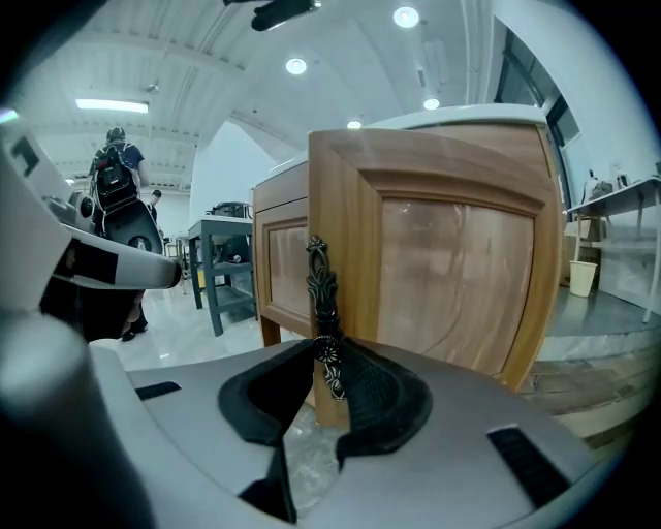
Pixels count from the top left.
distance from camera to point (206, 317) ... 1.055m
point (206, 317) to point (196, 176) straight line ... 2.584m
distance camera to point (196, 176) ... 2.081m
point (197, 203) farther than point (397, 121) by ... 2.017m
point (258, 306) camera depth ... 0.410m
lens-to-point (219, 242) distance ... 1.065m
